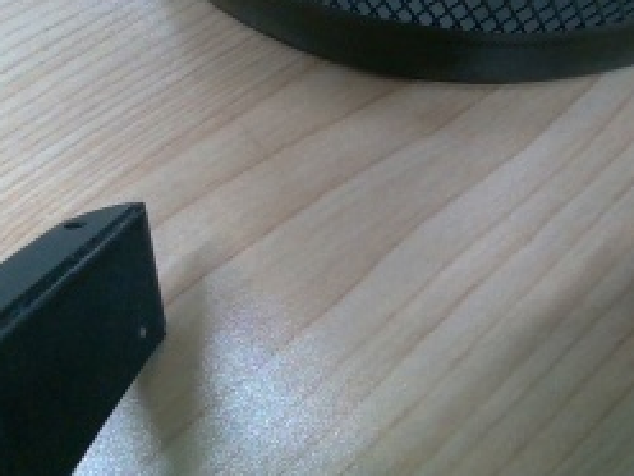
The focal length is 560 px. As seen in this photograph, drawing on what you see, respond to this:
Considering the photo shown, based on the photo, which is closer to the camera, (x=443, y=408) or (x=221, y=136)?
(x=443, y=408)

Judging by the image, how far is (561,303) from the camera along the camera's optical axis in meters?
0.122

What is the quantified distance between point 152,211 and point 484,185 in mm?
83

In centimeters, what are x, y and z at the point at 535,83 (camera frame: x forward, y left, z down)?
(14.4, -6.0, -4.2)

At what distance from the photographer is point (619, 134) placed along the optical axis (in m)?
0.136

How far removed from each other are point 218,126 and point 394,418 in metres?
0.087

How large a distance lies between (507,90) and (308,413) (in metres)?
0.097

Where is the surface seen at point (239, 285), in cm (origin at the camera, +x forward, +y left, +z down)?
(13.4, 1.8, 1.1)

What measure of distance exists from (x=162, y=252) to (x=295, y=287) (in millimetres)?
34

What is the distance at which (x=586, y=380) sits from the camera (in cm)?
11.5

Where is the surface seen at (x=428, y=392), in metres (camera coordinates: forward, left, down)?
(0.119, -0.024, 0.034)

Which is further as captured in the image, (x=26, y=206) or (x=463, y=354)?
(x=26, y=206)

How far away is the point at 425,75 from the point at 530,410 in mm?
88

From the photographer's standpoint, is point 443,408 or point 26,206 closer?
point 443,408

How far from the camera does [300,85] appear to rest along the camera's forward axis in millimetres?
153

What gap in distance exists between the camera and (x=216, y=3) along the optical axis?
0.159 meters

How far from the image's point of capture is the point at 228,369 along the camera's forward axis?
0.416ft

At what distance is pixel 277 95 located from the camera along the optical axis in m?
0.152

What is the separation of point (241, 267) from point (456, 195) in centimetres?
5.5

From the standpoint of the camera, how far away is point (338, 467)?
4.57 inches

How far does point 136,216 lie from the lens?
0.094 meters
